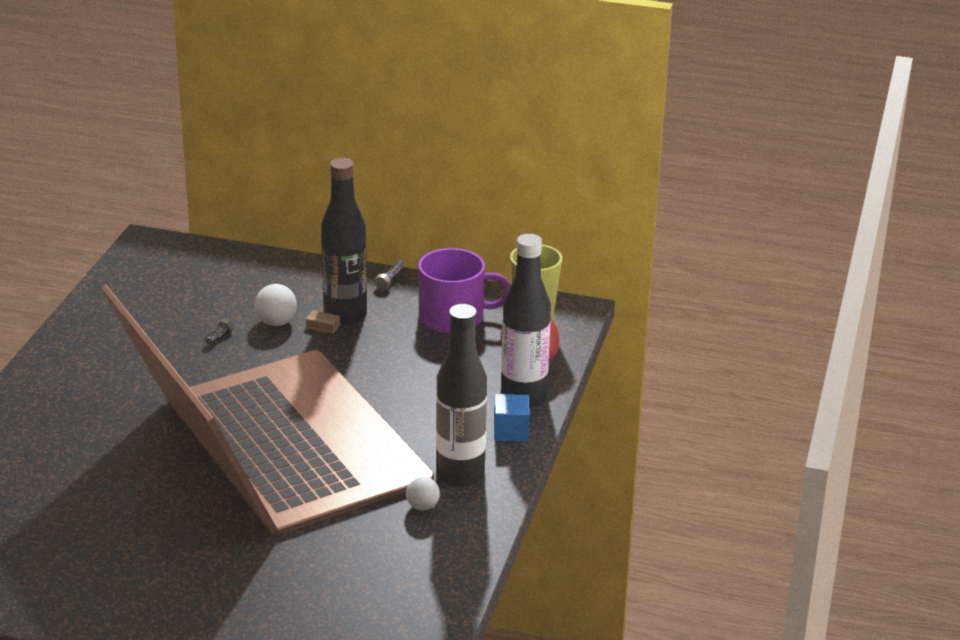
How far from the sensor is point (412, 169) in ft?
9.665

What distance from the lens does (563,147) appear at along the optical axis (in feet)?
9.371

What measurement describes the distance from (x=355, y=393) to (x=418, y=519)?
0.257m

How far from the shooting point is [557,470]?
3.171m

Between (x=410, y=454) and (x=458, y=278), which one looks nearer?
(x=410, y=454)

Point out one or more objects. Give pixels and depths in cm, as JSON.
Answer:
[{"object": "bottle", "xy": [526, 327], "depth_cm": 240.4}, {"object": "block", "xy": [511, 418], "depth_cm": 238.8}]

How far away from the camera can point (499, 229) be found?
2.960 metres

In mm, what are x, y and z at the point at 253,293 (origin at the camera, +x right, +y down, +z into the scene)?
(-316, -37, 2693)

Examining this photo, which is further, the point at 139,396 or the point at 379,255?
the point at 379,255

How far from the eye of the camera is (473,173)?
2921mm

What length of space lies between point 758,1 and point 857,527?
8.219ft

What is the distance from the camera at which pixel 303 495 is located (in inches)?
90.04

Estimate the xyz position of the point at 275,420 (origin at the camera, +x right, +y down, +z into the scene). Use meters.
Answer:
(-0.256, 0.126, 2.415)

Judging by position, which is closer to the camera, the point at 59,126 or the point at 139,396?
the point at 139,396

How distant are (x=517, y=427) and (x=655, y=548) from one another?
124.9cm

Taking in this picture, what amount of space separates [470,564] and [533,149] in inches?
33.76

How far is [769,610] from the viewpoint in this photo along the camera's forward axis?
343.7 cm

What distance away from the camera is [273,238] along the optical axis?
3.082 meters
